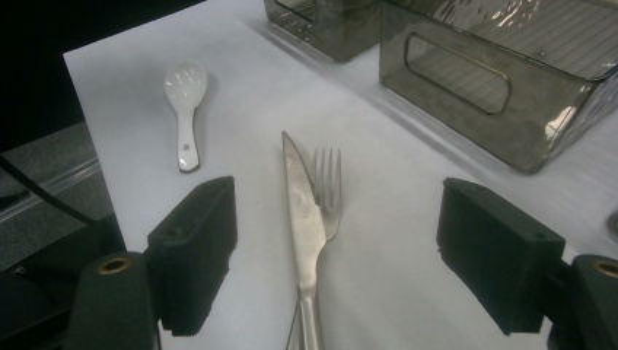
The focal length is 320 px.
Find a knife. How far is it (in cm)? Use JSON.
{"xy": [305, 215], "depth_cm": 19.8}
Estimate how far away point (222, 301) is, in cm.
18.6
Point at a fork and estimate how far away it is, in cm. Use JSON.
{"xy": [327, 184], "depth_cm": 23.0}
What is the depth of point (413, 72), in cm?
24.7
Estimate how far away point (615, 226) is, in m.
0.182
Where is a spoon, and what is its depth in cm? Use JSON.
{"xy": [185, 76], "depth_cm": 31.9}
